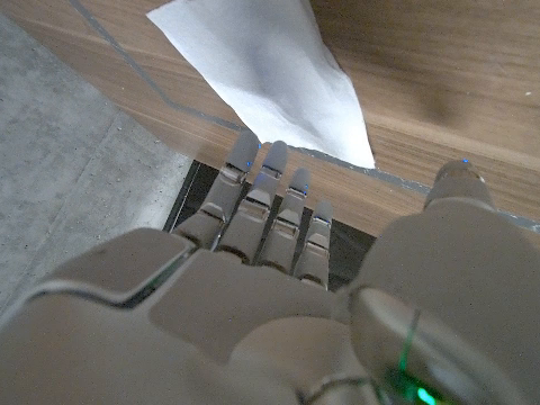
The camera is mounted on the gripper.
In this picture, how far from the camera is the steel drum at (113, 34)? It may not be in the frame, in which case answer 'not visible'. not visible
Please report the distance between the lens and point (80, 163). About 19.9 inches
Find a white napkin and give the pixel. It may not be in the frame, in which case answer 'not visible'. (262, 68)
